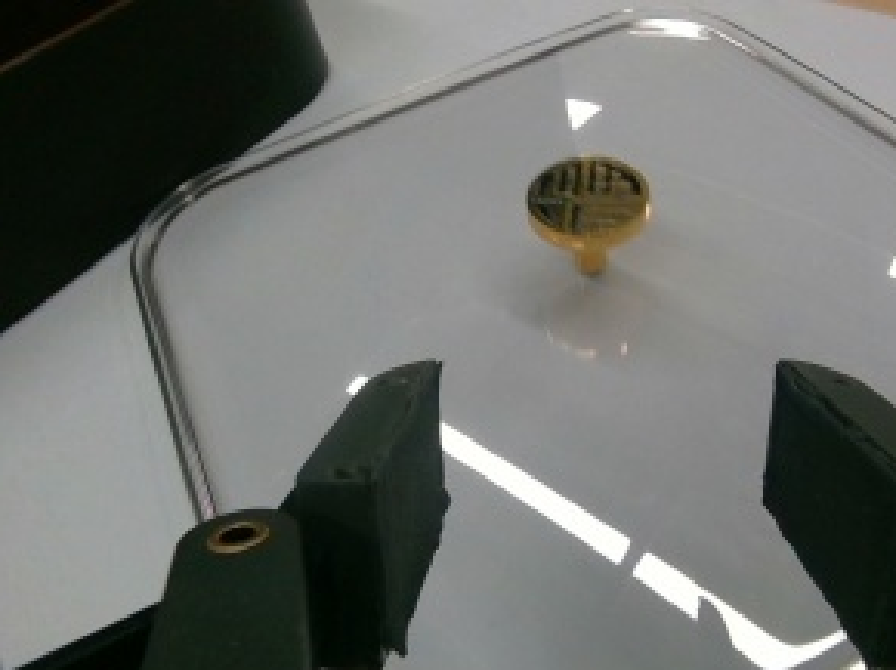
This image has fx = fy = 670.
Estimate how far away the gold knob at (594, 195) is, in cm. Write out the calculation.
Physical span: about 3.0 cm
Endpoints: (551, 243), (625, 163)
Span in pixels = sqrt((625 - 551)^2 + (243 - 163)^2) = 109 px
Depth = focal length * physical span / span in pixels = 670 * 3.0 / 109 = 18.4 cm
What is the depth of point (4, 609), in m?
0.165
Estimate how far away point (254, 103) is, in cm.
25.6
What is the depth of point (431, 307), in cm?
20.9
